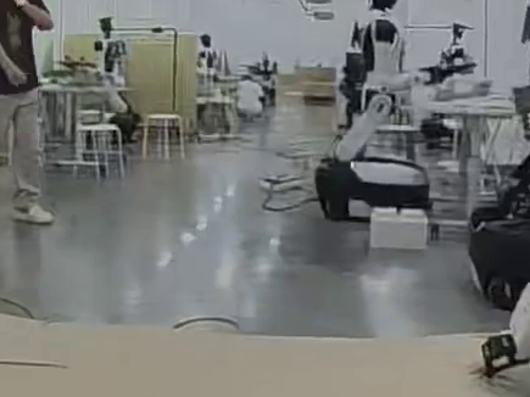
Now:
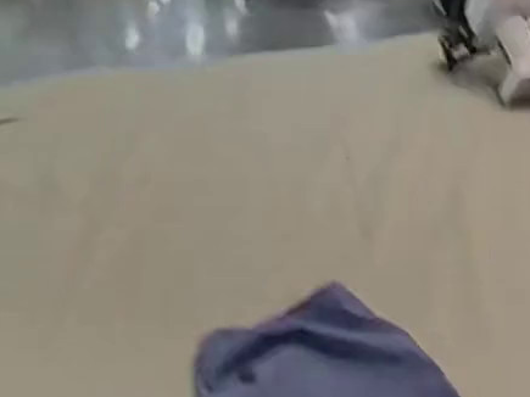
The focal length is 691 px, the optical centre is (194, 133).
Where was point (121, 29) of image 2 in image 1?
[155, 255]
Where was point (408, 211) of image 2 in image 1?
out of view
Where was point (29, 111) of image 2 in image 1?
[76, 360]
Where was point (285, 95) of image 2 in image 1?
[328, 387]
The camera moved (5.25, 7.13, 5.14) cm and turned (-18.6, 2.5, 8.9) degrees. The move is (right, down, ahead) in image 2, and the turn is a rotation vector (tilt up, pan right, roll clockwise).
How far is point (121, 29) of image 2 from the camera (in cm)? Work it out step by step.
In image 1: (155, 255)
Lens distortion: small
Without the rotation = (155, 255) rotated by (18.6, -2.5, -8.9) degrees = (127, 37)
Disparity in y = 37 - 29 = 8 px, too small to triangulate
Estimated depth ≈ 333.5 cm
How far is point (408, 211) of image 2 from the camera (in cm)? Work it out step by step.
In image 1: out of view, so can't triangulate
Estimated depth ≈ 66.6 cm
